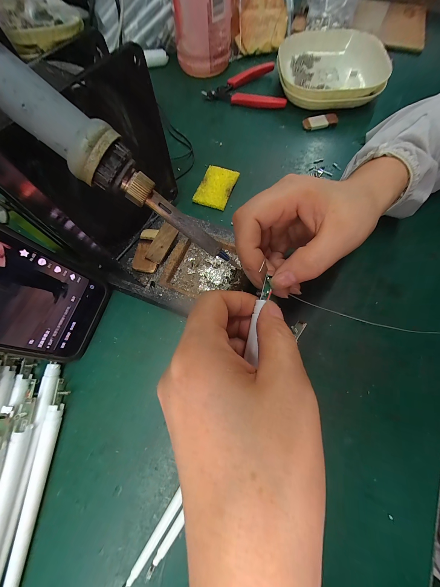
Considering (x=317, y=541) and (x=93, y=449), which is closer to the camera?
(x=317, y=541)

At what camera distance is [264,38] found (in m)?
0.336

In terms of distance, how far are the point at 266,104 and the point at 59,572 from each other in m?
0.511

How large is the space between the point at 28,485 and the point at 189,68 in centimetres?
52.2

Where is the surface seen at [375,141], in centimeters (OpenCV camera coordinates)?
(13.7, -13.4, 18.7)

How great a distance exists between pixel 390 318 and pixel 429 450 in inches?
4.03

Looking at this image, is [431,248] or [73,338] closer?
[73,338]

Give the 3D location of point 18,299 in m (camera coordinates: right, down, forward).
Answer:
(-0.142, 0.004, 0.150)

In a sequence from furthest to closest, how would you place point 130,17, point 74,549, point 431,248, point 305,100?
1. point 130,17
2. point 305,100
3. point 431,248
4. point 74,549

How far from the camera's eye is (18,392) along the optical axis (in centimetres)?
17.5

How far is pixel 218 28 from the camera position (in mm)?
288

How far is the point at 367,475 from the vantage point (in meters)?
0.158

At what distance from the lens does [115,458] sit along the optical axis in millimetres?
166

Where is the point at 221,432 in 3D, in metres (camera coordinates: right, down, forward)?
(0.001, 0.050, 0.076)

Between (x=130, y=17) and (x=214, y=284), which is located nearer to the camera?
(x=214, y=284)

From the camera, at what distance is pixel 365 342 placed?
0.191 m

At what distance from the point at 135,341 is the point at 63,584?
162 millimetres

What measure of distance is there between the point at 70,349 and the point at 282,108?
1.290ft

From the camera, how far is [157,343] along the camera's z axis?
0.644ft

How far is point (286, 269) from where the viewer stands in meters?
0.137

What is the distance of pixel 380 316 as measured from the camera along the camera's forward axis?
0.198 metres

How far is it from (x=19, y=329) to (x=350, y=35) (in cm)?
55.9

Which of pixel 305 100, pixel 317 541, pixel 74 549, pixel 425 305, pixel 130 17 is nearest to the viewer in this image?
pixel 317 541
